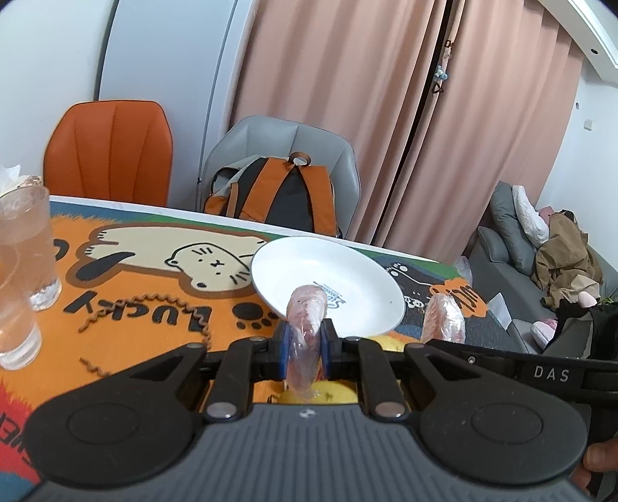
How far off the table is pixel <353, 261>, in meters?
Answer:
0.03
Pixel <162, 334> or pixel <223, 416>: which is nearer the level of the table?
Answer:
pixel <162, 334>
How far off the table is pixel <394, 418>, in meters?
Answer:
0.19
